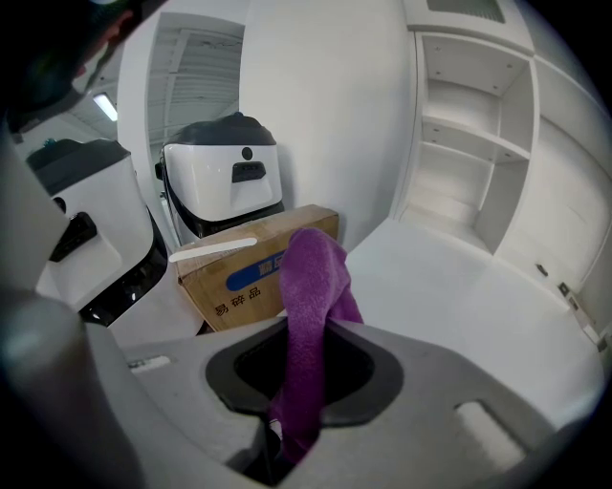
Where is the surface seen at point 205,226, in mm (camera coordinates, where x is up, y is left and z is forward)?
(73, 400, 487)

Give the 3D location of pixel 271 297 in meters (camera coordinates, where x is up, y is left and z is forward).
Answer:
(-0.179, 0.130, 0.474)

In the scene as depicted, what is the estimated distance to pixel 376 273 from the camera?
17.1cm

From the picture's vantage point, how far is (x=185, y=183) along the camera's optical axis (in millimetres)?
395

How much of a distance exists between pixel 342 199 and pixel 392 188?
236mm

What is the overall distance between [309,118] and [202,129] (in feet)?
1.65

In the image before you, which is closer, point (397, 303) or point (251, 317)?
point (397, 303)

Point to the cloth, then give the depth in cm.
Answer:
[312, 287], 9.8 cm

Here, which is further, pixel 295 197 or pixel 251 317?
pixel 295 197

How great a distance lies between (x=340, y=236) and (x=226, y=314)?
2.056ft

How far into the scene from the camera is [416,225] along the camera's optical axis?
0.30 m

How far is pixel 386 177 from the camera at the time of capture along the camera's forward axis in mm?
497

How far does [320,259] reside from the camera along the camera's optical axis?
10.4cm

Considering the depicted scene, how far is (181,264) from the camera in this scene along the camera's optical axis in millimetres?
274

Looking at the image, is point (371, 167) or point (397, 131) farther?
point (371, 167)

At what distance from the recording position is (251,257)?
364 mm

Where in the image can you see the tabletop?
(478, 297)

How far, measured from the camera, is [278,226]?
18.07 inches

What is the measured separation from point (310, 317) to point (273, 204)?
699 millimetres
